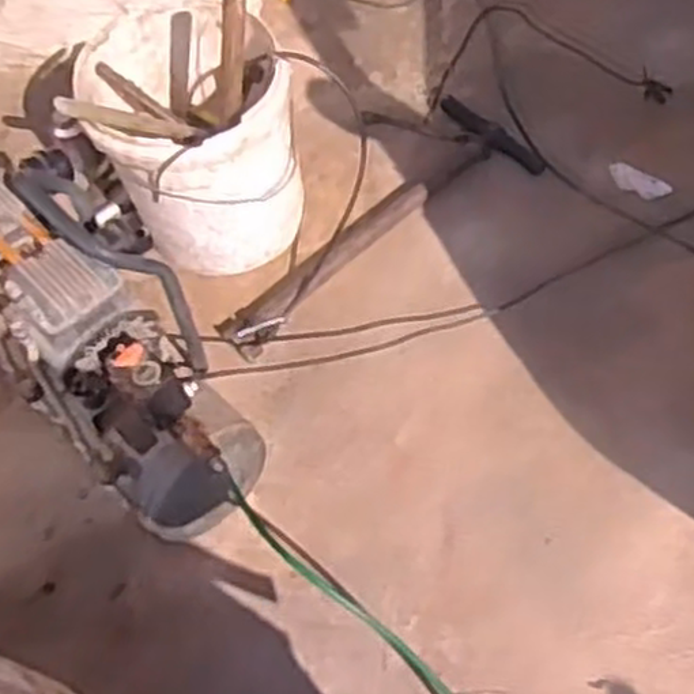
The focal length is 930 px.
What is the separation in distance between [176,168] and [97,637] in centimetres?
63.4

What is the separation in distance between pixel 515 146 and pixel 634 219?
269 millimetres

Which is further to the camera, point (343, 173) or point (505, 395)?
point (343, 173)

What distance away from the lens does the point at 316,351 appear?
155.9 cm

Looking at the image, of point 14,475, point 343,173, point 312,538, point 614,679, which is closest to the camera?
point 614,679

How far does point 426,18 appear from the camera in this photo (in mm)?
1899

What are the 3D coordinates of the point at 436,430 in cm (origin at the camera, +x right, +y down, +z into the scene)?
(14.5, 12.8, 149.5)

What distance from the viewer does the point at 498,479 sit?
144.1 cm

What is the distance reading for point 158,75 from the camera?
155.4 cm

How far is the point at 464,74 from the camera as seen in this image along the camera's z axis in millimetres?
1812

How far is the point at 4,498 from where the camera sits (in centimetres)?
153.0

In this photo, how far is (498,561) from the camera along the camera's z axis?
1376 millimetres

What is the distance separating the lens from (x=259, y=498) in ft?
4.704

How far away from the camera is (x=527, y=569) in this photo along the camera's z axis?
136.8 cm

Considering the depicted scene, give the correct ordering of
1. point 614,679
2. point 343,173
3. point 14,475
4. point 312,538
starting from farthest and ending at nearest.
point 343,173 > point 14,475 > point 312,538 > point 614,679

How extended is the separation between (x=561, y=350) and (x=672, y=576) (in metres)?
0.396

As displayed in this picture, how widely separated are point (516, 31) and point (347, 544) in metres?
1.097

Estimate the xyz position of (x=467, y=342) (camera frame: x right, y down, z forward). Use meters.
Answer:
(0.203, -0.010, 1.554)

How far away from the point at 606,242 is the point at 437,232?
0.304 meters

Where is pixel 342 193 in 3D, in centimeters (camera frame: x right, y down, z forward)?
(-0.6, -28.7, 173.8)

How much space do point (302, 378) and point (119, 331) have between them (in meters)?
0.391

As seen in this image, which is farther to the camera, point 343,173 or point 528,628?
point 343,173
